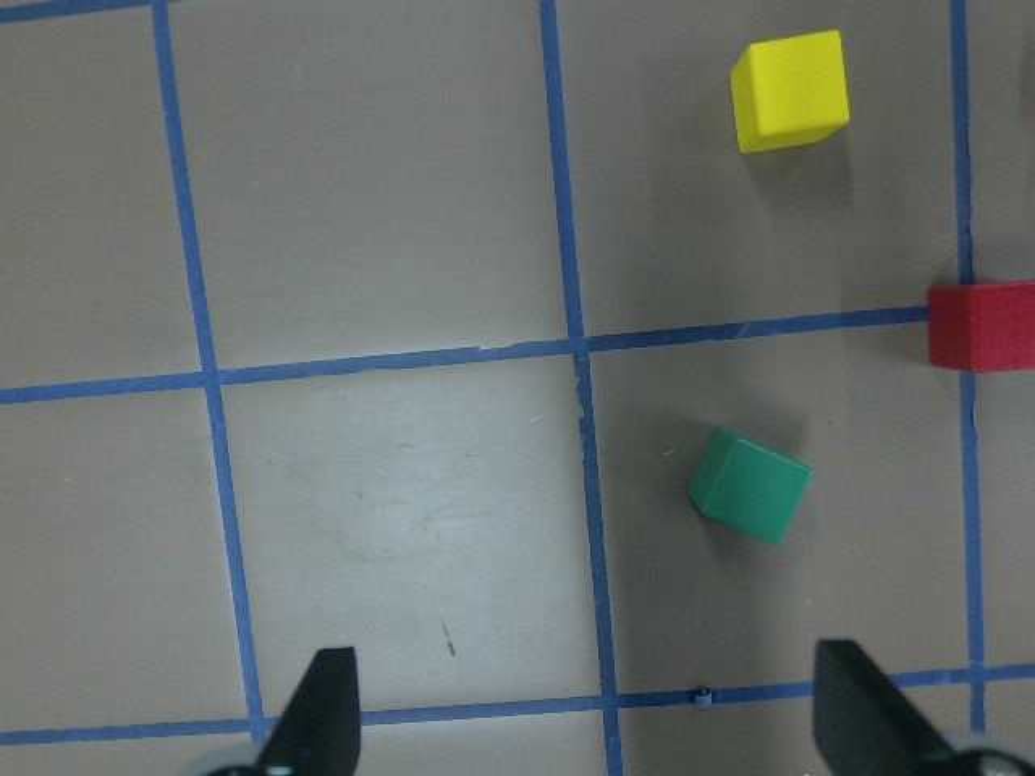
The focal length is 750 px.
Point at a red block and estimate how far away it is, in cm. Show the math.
Position in the image: (979, 324)
Opposite edges: (981, 285), (981, 371)
Size in the image = 371 - 285 = 86 px
Physical size ≈ 4.8 cm
Distance = focal length × physical size / size in the image = 750 × 4.8 / 86 = 41.9 cm
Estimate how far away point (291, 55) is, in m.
0.46
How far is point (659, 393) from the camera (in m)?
0.48
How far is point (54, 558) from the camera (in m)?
0.50
